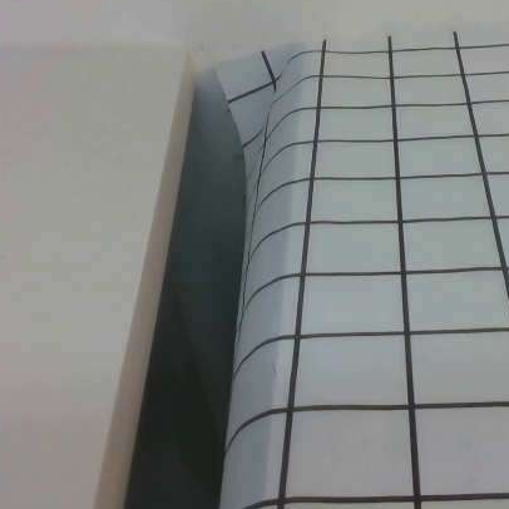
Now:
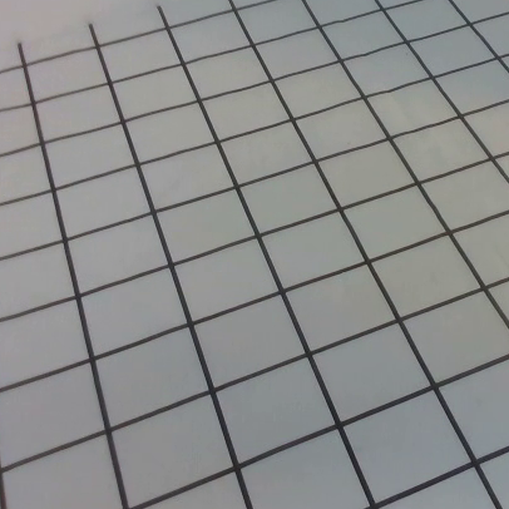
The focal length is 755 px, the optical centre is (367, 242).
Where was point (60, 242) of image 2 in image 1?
[393, 178]
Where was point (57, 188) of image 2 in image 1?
[398, 140]
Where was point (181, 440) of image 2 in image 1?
[477, 362]
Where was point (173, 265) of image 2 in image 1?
[495, 218]
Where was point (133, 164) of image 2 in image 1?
[472, 135]
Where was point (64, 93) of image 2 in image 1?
[420, 75]
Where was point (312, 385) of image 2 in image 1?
out of view
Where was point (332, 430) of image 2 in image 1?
out of view
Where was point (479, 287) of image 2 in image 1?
out of view
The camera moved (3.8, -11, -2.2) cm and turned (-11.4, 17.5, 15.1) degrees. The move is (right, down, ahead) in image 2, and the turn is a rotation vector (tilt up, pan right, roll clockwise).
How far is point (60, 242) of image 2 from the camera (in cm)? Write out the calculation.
Match in image 1: (393, 178)
Lens distortion: small
Corrected for the turn = (393, 178) rotated by (11.4, -17.5, -15.1) degrees = (115, 44)
Disparity in y = 44 - 242 = -198 px
Pixels from centre = 44 - 242 = -198 px
Depth = (focal length * move down - pixels from centre * move ahead) / disparity = (755 * (-11) - (-198) * (-2.2)) / (-198) = (-8305 - 435.6) / (-198) = -8740.6 / (-198) = 44.1 cm
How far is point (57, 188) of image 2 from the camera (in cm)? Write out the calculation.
Match in image 1: (398, 140)
Lens distortion: small
Corrected for the turn = (398, 140) rotated by (11.4, -17.5, -15.1) degrees = (108, 1)
Disparity in y = 1 - 188 = -187 px
Pixels from centre = 1 - 242 = -241 px
Depth = (focal length * move down - pixels from centre * move ahead) / disparity = (755 * (-11) - (-241) * (-2.2)) / (-187) = (-8305 - 530.2) / (-187) = -8835.2 / (-187) = 47.2 cm
